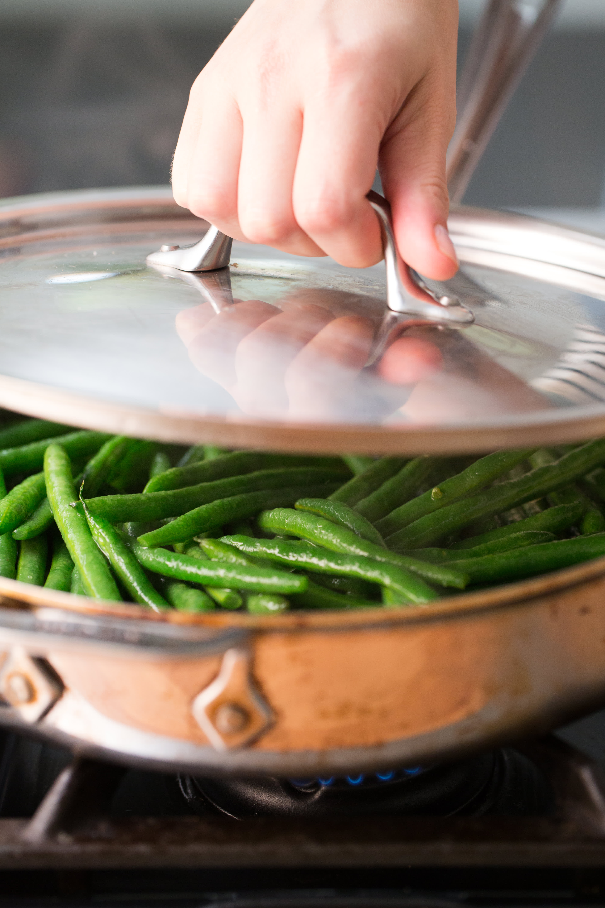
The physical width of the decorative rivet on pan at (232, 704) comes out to 27 mm.
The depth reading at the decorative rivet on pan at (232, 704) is 276 mm.
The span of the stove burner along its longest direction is 122 mm.
